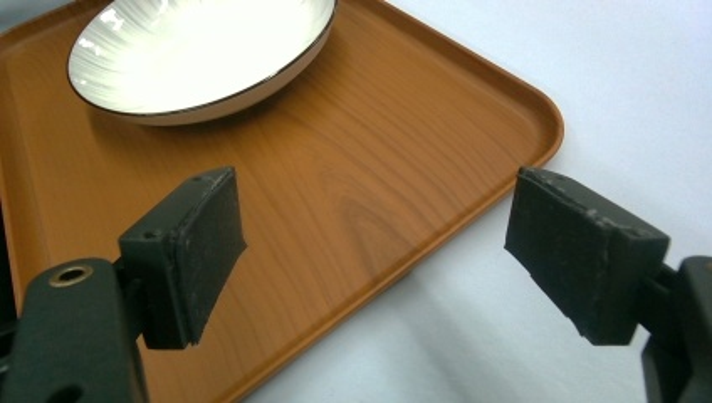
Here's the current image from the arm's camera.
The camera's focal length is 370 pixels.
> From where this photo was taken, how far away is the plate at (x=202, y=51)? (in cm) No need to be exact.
It's about 27 centimeters away.
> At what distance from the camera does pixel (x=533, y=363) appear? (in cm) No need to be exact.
I'd say 14 centimeters.
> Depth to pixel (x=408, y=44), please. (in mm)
Estimated at 246 millimeters.
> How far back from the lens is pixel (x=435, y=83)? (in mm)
Looks like 223 millimeters.
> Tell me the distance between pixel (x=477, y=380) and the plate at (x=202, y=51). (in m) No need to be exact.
The distance is about 0.28 meters.
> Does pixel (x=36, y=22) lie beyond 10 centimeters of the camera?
Yes
